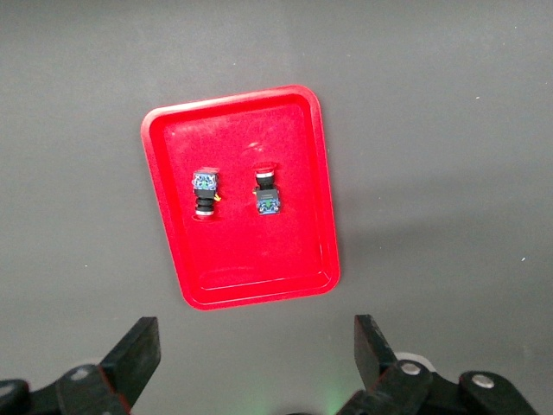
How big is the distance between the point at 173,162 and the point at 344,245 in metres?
0.312

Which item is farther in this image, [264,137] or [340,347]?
[340,347]

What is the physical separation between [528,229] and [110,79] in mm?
715

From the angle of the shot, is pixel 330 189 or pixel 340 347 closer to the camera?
pixel 330 189

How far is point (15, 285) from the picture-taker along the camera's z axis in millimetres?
582

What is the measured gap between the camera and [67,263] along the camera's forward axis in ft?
1.879

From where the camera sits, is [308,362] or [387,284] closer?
[387,284]

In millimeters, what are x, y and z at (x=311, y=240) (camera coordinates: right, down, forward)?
(54, 50, 564)

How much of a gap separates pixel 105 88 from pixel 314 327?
1.720 ft

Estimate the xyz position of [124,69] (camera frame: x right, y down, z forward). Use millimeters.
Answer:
(-229, -210, 492)

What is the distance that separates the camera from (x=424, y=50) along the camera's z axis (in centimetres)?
48.9

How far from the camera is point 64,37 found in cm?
48.0

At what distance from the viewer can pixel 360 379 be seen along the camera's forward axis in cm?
64.2

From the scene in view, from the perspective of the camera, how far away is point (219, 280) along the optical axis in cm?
58.2

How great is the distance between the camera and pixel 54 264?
573mm

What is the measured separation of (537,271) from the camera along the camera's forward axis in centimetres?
58.3

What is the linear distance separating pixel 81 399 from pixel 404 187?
1.729ft
